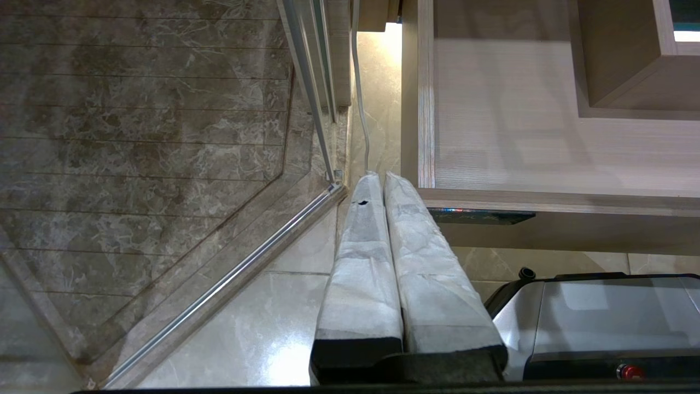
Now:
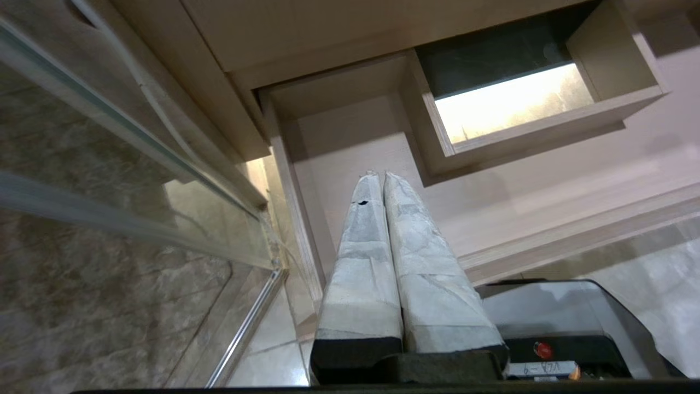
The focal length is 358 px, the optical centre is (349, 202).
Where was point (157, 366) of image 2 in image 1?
[166, 246]
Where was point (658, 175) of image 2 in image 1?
out of view
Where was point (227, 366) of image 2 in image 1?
[244, 273]
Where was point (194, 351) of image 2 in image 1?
[213, 244]
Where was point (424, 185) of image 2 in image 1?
[579, 116]
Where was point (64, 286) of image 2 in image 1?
[99, 128]
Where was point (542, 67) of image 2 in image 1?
out of view
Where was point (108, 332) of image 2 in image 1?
[127, 190]
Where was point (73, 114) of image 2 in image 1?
out of view
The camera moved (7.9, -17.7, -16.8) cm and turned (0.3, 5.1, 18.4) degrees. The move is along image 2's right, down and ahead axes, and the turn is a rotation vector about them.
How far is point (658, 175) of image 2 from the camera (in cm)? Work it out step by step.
Match in image 1: out of view, so can't triangulate
Estimated depth ≈ 70.2 cm
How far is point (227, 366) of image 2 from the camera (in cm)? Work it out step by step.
Match in image 1: (244, 273)
Lens distortion: small
Corrected for the turn = (244, 273) rotated by (-0.3, -5.1, -18.4) degrees = (238, 312)
Parallax in y = 312 - 366 = -54 px
Pixels from centre = 312 - 202 = 110 px
Depth = (focal length · move down - pixels from centre · move ahead) / parallax = (358 · (-17.7) - 110 · (-16.8)) / (-54) = (-6336.6 - (-1848)) / (-54) = -4488.6 / (-54) = 83.1 cm
